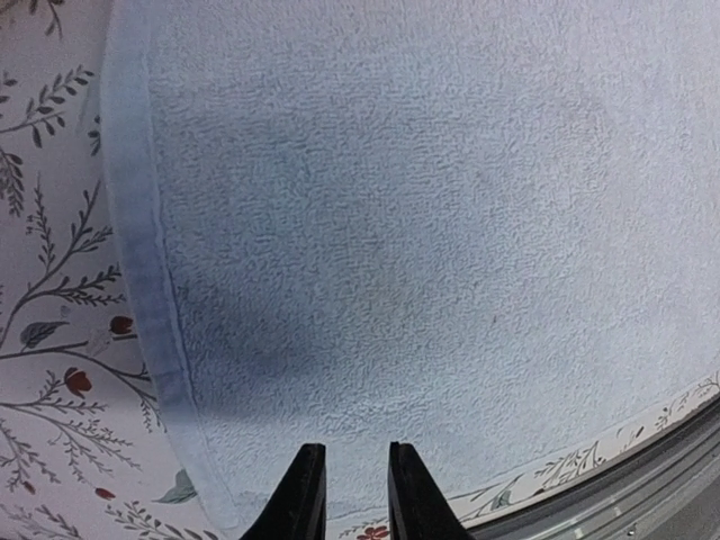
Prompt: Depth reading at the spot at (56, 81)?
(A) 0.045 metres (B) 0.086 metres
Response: (B) 0.086 metres

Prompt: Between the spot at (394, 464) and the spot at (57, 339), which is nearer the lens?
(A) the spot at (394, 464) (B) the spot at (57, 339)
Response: (A) the spot at (394, 464)

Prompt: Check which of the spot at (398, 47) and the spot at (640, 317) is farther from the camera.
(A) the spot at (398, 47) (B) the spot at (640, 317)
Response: (B) the spot at (640, 317)

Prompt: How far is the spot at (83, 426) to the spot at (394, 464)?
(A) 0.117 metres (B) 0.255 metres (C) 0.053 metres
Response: (A) 0.117 metres

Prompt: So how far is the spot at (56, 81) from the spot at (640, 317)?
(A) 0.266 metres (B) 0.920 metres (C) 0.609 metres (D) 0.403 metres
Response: (A) 0.266 metres

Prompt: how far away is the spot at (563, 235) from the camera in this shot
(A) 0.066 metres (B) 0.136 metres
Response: (B) 0.136 metres

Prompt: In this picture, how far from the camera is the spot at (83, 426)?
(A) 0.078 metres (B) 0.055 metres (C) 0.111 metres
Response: (C) 0.111 metres

